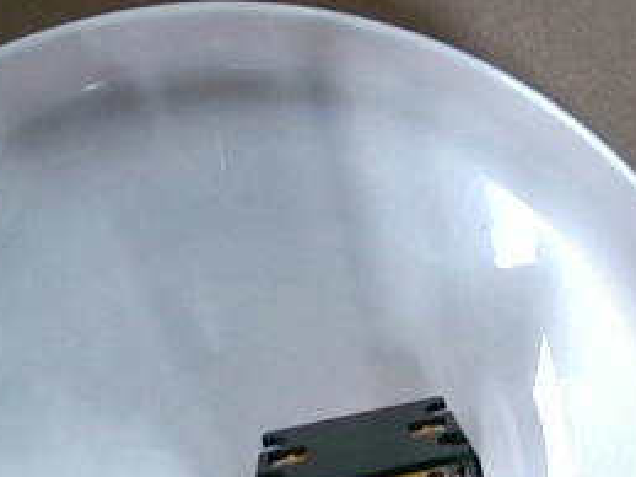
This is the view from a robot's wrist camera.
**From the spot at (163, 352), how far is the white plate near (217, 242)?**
2.3 cm

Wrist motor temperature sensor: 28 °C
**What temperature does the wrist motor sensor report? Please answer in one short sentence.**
The wrist motor sensor reports 28 °C.

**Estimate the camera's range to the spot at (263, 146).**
17.0 cm

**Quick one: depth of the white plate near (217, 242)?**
17.4 cm

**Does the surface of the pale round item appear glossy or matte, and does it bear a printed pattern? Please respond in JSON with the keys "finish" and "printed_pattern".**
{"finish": "glossy", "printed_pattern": false}

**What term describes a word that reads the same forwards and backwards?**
A palindrome

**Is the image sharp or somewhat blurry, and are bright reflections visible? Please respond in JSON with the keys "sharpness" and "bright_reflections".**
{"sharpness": "somewhat blurry", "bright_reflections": true}

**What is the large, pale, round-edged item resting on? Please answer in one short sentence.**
It is resting on a brown surface.

